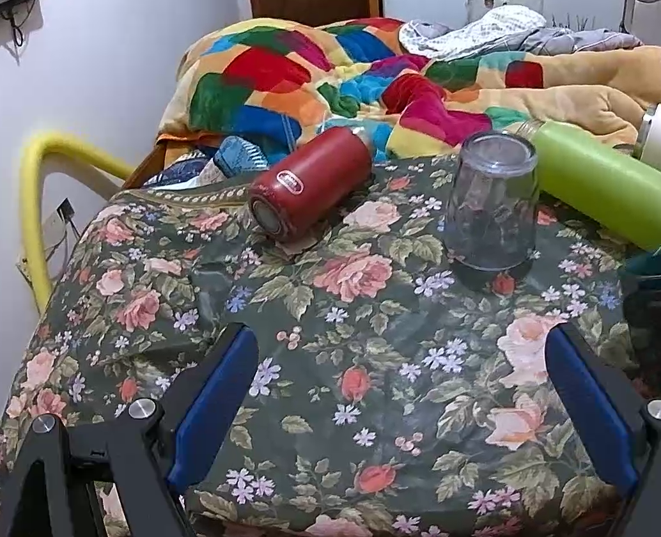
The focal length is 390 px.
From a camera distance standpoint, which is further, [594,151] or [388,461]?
[594,151]

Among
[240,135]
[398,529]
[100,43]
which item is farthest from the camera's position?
[100,43]

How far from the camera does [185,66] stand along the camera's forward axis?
35.14 inches

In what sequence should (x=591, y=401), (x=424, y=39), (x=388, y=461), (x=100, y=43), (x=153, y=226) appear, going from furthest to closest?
(x=100, y=43) > (x=424, y=39) > (x=153, y=226) > (x=388, y=461) > (x=591, y=401)

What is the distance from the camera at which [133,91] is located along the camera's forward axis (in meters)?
1.423

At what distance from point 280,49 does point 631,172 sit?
2.371 feet

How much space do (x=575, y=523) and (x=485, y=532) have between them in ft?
0.176

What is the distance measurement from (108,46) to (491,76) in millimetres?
1423

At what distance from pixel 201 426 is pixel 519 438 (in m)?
0.177

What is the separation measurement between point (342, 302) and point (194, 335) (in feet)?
0.476

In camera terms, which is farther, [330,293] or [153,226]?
[153,226]

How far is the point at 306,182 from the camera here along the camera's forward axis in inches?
12.08

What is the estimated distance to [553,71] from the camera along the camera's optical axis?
626 mm

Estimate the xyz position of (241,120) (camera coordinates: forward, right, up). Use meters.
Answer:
(0.643, -0.162, 0.251)

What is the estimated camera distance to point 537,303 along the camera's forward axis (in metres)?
0.241

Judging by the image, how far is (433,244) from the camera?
301 millimetres

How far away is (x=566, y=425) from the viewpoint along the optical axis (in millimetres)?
182

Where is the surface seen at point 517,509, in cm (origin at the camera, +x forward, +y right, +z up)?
(16.1, 8.9, -13.1)

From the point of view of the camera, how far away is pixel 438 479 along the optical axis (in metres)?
0.183

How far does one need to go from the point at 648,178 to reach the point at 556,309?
0.128 metres

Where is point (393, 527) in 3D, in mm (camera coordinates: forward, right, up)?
(173, 26, -138)

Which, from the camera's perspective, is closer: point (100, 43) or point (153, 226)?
point (153, 226)

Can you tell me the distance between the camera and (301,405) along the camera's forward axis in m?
0.231
